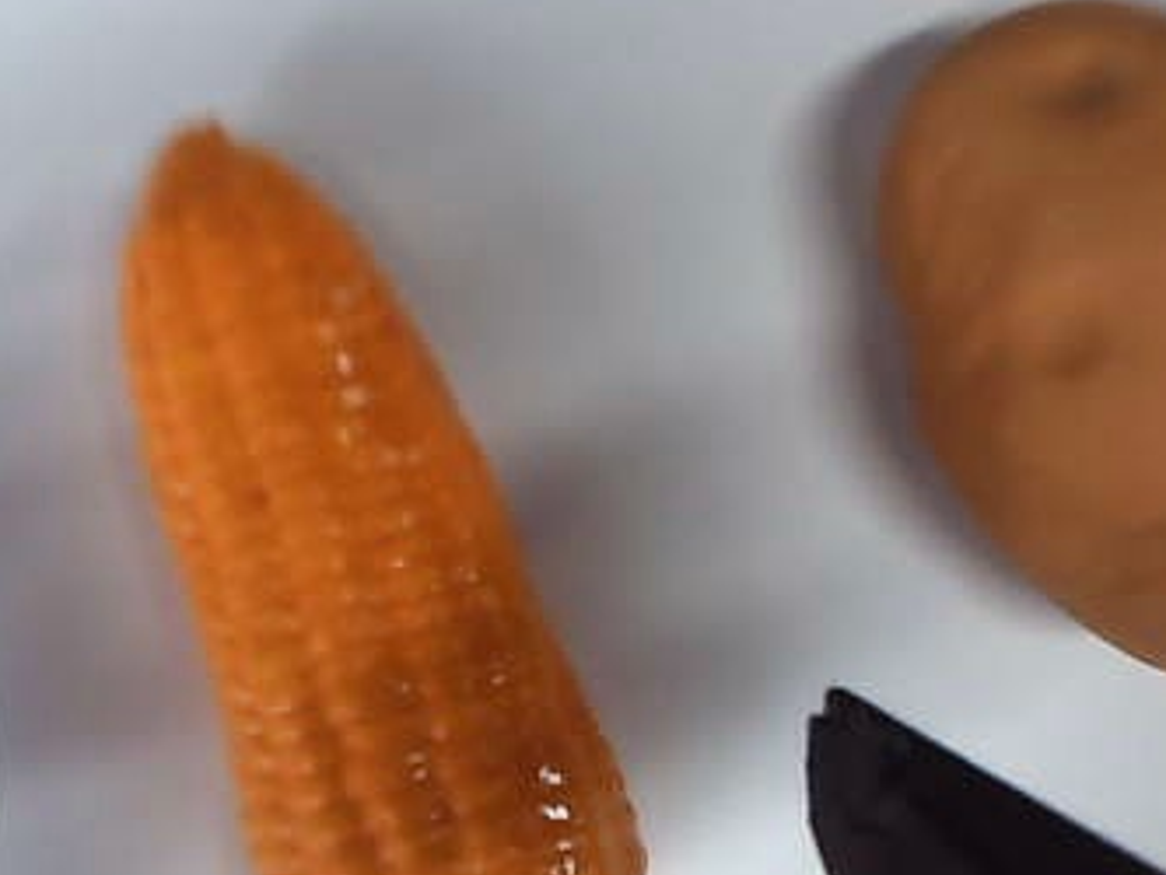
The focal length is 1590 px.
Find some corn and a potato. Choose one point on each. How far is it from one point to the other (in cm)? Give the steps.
Corn: pixel (439, 831), depth ≈ 18.7 cm
Potato: pixel (1164, 253), depth ≈ 19.3 cm
Gap across the image ≈ 11.1 cm
Depth gap = 19.3 - 18.7 = 0.6 cm
Distance = √(gap across the image² + depth gap²) = √(11.1² + 0.6²) = 11.1 cm
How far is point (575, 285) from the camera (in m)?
0.244
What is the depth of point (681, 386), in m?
0.243
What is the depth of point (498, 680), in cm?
19.3
